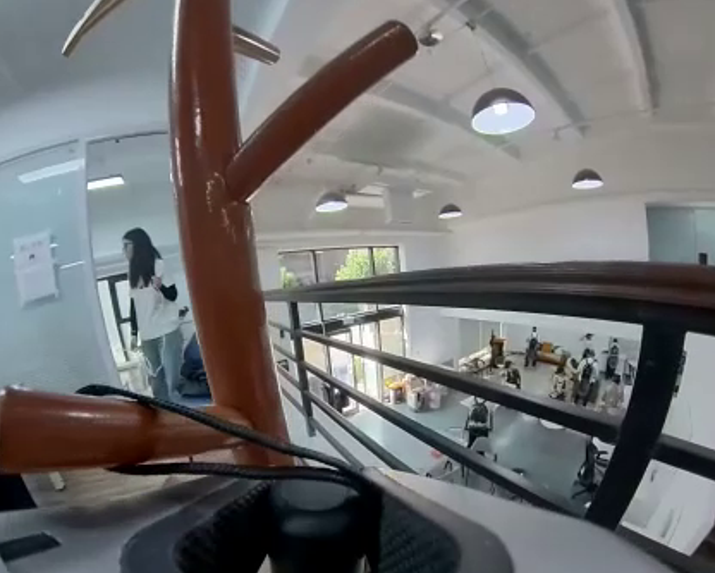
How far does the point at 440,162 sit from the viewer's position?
5.185m

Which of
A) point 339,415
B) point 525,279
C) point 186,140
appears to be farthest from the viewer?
point 339,415

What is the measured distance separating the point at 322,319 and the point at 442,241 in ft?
12.371

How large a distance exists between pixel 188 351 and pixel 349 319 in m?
4.859

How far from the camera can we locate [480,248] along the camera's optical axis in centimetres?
612.9

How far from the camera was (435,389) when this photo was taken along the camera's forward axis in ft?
19.823

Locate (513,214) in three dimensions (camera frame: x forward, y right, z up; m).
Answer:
(5.375, 3.345, 1.639)

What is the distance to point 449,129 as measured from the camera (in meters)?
4.153

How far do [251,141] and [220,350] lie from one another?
91 mm

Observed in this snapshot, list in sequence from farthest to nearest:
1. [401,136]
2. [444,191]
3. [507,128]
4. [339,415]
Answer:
[444,191] > [401,136] > [507,128] > [339,415]

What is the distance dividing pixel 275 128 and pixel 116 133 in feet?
7.935

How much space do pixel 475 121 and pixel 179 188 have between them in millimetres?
2469

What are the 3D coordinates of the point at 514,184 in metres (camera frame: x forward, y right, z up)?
(5.086, 3.246, 2.177)

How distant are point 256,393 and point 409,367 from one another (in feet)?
1.988

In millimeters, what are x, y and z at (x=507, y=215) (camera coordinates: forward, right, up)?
(5472, 3275, 1616)

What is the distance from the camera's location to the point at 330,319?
6.126 meters

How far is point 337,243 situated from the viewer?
5.788 metres

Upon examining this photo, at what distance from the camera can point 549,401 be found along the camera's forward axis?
37.1cm

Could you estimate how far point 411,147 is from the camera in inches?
181.87

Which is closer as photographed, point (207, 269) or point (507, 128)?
point (207, 269)

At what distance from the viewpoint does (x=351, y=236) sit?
19.437 ft

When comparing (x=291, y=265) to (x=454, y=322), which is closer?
(x=291, y=265)

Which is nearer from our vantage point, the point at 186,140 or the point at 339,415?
the point at 186,140
